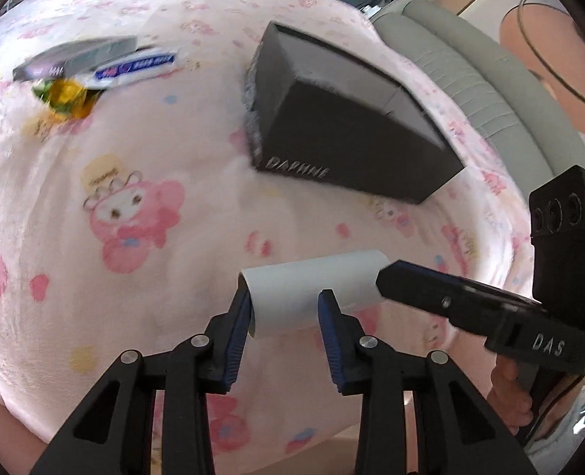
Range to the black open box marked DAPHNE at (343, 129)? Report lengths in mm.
Maybe 216 mm.
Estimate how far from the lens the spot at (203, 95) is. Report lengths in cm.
23.7 cm from the camera.
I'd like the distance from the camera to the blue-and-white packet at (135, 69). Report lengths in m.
It's about 0.174 m away.
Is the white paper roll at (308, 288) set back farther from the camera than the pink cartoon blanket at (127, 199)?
Nope
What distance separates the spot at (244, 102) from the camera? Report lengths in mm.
The spot at (244, 102) sits about 272 mm away.
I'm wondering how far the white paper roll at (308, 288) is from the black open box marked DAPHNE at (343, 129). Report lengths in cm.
The distance is about 16.6 cm.
